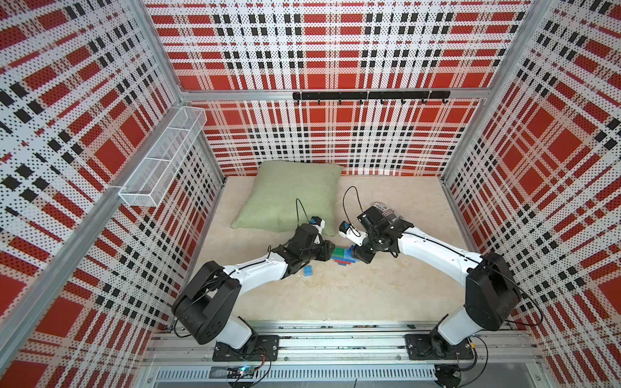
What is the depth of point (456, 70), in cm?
87.0
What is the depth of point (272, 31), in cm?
76.8
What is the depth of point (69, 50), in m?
0.534
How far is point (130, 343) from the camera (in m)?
0.687
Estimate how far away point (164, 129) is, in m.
0.795
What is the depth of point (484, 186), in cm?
98.6
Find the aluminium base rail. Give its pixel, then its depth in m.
(275, 352), 0.736 m
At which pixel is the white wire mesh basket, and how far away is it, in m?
(148, 187), 0.696 m
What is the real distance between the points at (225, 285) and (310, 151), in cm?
83.7
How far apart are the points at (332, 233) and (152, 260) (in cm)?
61.6
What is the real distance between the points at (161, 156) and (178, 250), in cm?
36.8
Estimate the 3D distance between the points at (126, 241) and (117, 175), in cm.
19.1
